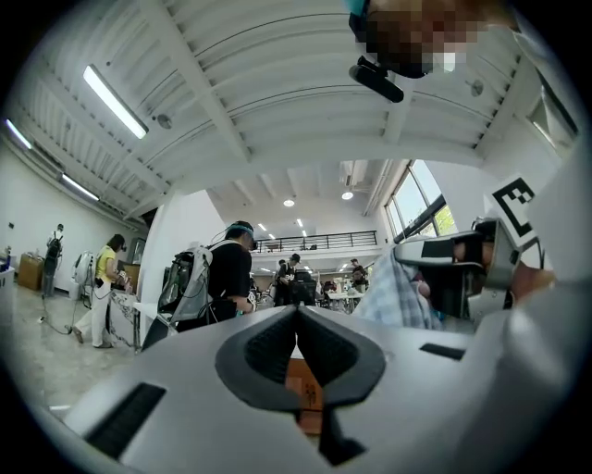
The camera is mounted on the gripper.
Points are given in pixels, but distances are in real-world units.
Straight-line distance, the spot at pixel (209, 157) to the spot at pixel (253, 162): 2.5 feet.
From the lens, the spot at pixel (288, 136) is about 5.2 feet away.
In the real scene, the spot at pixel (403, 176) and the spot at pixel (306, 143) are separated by 15.3 feet, point to point.
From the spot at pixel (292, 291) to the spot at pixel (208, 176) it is 8.0 feet.
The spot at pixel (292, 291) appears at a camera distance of 7.9 feet.
